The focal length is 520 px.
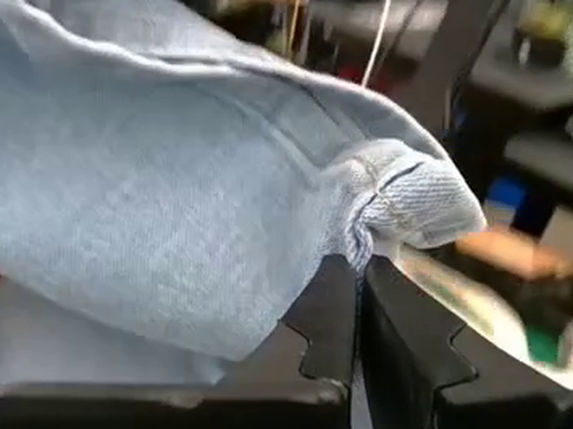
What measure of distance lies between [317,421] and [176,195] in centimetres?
10.9

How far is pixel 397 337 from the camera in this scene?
7.3 cm

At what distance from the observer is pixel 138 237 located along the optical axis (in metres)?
0.139

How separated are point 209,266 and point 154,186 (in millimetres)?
26

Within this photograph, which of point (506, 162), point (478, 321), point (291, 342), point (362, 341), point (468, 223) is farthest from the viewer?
point (506, 162)

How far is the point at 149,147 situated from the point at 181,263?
3.2 cm

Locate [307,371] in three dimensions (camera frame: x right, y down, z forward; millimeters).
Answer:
(2, 19, 63)

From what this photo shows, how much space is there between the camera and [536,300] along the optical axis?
0.466 metres

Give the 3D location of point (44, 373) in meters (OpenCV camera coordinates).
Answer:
(-0.155, 0.101, 0.337)

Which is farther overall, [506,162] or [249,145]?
[506,162]

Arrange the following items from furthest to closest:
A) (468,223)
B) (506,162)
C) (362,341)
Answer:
(506,162), (468,223), (362,341)

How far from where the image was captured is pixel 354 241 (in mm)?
110

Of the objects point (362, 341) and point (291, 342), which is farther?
point (362, 341)

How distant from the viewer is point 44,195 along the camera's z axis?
5.55 inches

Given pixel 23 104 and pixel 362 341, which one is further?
pixel 23 104

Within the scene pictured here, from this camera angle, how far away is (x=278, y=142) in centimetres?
12.9

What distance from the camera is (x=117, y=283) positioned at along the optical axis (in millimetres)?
140

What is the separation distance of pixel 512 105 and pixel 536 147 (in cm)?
7.5

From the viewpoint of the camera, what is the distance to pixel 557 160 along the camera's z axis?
0.714 meters

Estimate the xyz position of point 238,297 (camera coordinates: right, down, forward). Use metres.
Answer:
(-0.013, 0.021, 0.137)

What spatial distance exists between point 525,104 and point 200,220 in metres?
0.675

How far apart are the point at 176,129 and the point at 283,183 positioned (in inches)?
1.23

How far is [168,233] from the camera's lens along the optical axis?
5.44 inches
